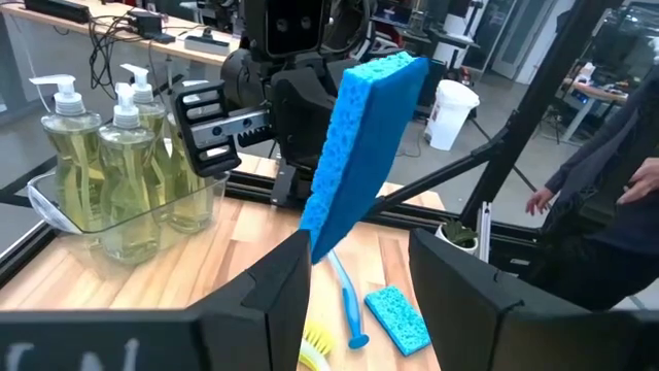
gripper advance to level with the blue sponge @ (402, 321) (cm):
30.7
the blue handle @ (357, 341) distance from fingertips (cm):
39.5
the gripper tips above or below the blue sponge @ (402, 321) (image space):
above
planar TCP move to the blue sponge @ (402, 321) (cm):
9.4 to the right / 30.3 down
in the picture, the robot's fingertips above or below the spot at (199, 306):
above
